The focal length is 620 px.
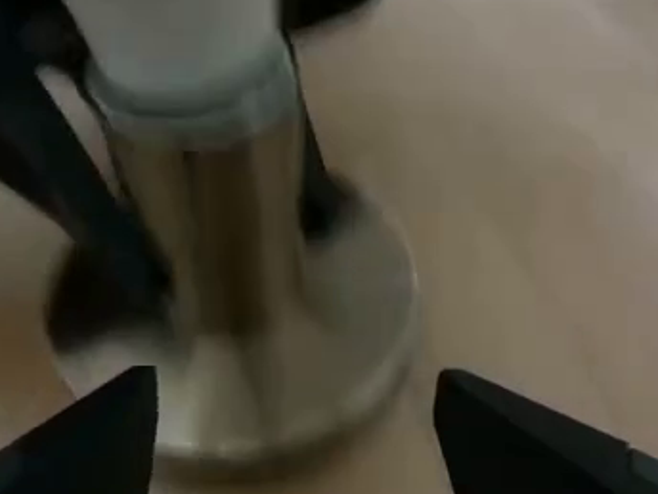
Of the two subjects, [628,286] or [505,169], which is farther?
[505,169]

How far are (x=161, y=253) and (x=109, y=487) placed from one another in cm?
6.2

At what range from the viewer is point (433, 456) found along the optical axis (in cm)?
14.7

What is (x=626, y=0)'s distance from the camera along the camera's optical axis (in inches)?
10.93

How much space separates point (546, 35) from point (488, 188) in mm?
92

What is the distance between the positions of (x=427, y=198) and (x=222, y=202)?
3.98 inches

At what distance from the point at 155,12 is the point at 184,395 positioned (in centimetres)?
9.2

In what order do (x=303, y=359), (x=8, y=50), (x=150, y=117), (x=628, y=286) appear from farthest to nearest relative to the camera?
(x=628, y=286) > (x=303, y=359) > (x=8, y=50) > (x=150, y=117)

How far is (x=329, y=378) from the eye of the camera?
0.16 m

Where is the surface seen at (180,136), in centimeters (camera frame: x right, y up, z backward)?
(-2.6, 1.9, -10.8)

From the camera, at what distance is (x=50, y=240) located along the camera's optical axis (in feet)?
0.65

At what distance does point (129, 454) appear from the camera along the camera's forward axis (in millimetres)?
87

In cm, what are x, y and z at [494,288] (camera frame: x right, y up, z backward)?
(4.5, -1.2, -18.1)

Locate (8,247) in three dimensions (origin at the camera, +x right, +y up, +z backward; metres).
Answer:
(-0.108, 0.000, -0.197)

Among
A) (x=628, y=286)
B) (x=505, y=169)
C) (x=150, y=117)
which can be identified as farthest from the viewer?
(x=505, y=169)

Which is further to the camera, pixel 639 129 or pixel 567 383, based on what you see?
pixel 639 129

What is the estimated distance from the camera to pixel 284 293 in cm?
15.2

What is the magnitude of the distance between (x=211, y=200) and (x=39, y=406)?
0.281 ft

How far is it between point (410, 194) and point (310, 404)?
84mm

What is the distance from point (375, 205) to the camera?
20.4 centimetres

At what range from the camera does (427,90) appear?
24.5 centimetres

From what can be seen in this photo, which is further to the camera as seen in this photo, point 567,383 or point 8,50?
point 567,383

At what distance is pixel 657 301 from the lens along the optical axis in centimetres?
17.6
